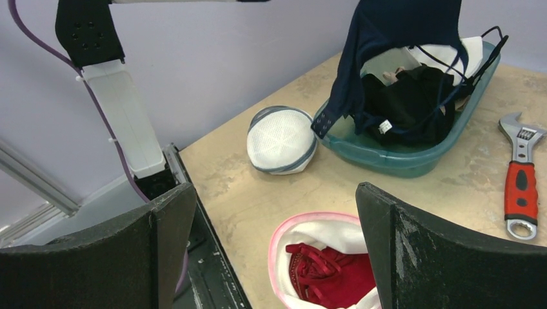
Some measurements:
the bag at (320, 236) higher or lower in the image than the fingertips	lower
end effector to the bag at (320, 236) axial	7.9 cm
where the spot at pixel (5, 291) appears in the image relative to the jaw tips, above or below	below
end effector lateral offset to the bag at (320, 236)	6.0 cm to the right
